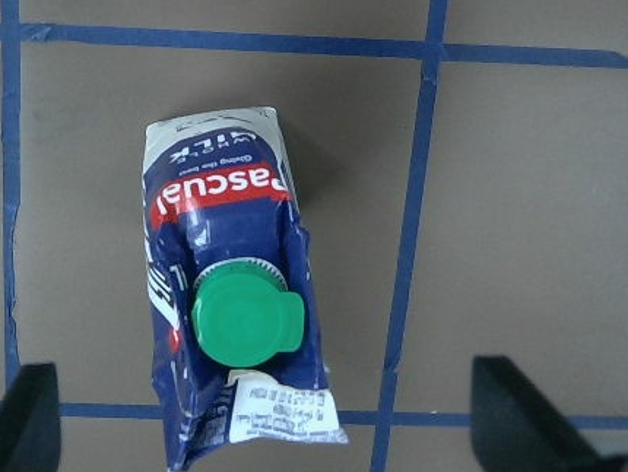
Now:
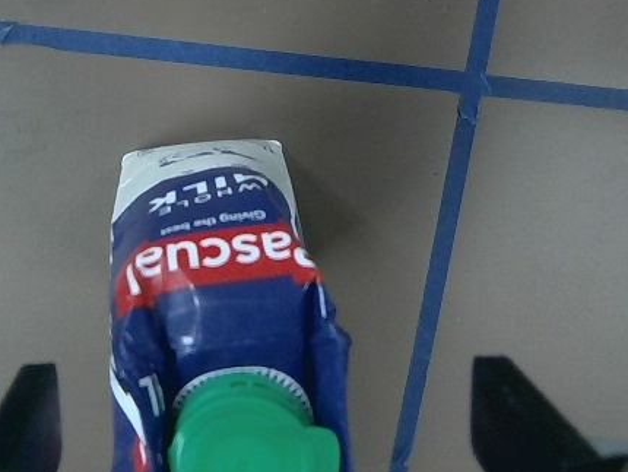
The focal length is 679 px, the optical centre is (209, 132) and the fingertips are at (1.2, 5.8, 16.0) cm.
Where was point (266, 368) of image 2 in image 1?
[254, 258]
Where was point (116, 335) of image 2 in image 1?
[152, 241]
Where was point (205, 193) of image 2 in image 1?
[209, 146]
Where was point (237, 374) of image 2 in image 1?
[234, 262]
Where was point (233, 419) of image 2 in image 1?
[232, 289]
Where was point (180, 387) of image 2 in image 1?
[197, 274]
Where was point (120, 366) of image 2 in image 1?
[156, 259]
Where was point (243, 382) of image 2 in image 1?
[238, 266]
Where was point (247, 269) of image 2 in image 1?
[239, 194]
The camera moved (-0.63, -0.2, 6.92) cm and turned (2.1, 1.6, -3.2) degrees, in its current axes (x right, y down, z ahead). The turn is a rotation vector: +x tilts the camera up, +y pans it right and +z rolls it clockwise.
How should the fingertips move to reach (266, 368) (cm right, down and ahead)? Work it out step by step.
In image 1: (254, 258)
Lens distortion: small
Corrected for the turn = (254, 258) rotated by (-2.1, -1.6, 3.2) degrees = (227, 286)
Disparity in y = 286 - 368 = -82 px
Pixels from centre = 286 - 132 = 154 px
Depth = (focal length · move down - pixels from centre · move ahead) / disparity = (679 · (-0.2) - 154 · 6.92) / (-82) = (-135.8 - 1065.68) / (-82) = -1201.48 / (-82) = 14.7 cm
Right of the camera = (x - centre x) · depth / focal length = (266 - 209) · 14.7 / 679 = 1.2 cm
Down from the camera = (y - centre y) · depth / focal length = (368 - 132) · 14.7 / 679 = 5.1 cm
From the fingertips = (right, down, depth) - fingertips = (1.2, 5.1, 14.7) - (1.2, 5.8, 16.0) = (0.0, -0.7, -1.3) cm
Between the fingers? yes
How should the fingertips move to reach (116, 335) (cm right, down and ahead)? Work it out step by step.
In image 1: (152, 241)
Lens distortion: small
Corrected for the turn = (152, 241) rotated by (-2.1, -1.6, 3.2) degrees = (126, 263)
Disparity in y = 263 - 335 = -72 px
Pixels from centre = 263 - 132 = 131 px
Depth = (focal length · move down - pixels from centre · move ahead) / disparity = (679 · (-0.2) - 131 · 6.92) / (-72) = (-135.8 - 906.52) / (-72) = -1042.32 / (-72) = 14.5 cm
Right of the camera = (x - centre x) · depth / focal length = (116 - 209) · 14.5 / 679 = -2.0 cm
Down from the camera = (y - centre y) · depth / focal length = (335 - 132) · 14.5 / 679 = 4.3 cm
From the fingertips = (right, down, depth) - fingertips = (-2.0, 4.3, 14.5) - (1.2, 5.8, 16.0) = (-3.2, -1.5, -1.5) cm
Between the fingers? maybe
